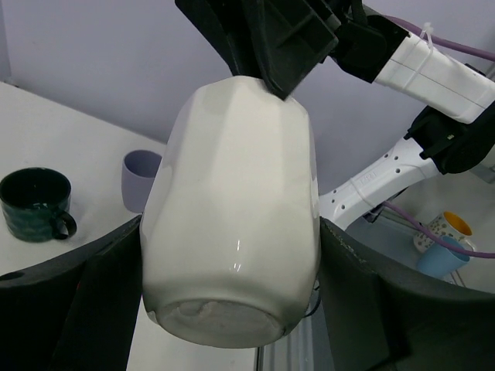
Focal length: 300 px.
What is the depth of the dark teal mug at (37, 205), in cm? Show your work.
Physical size ≈ 11.5 cm
Edges: (32, 168), (42, 241)
Size in pixels = √((42 − 32)² + (241 − 168)²) = 74 px
Depth = focal length × physical size ÷ size in pixels = 300 × 11.5 ÷ 74 = 46.6 cm
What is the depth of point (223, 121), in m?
0.129
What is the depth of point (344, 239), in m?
0.114
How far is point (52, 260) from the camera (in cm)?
9.1
